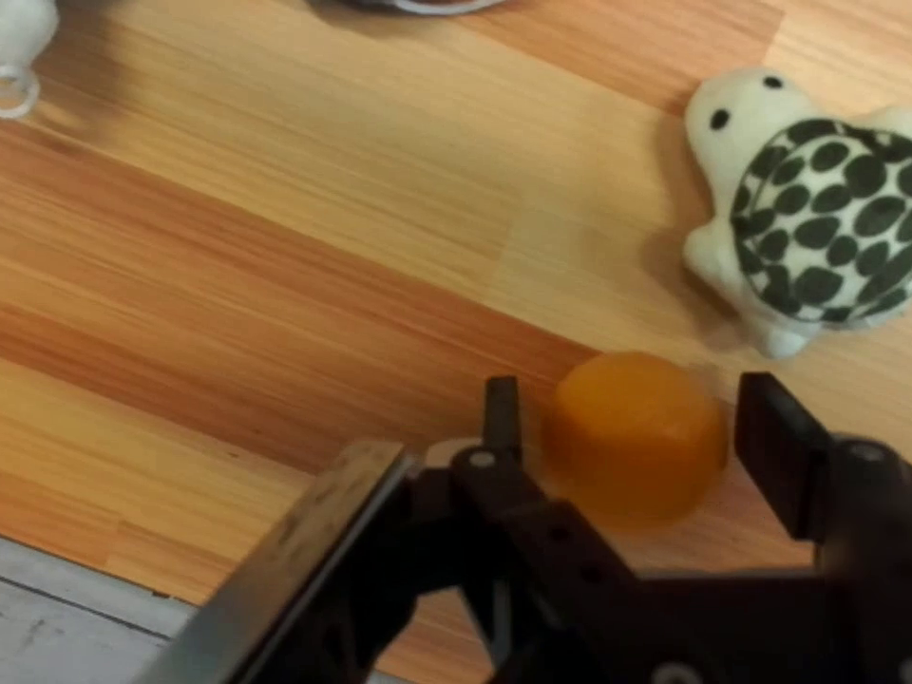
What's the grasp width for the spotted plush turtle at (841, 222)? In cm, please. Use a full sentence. The real-world width of the spotted plush turtle at (841, 222) is close to 6.6 cm.
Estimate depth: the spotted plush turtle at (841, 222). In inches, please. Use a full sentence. The range from the camera to the spotted plush turtle at (841, 222) is 5.8 in.
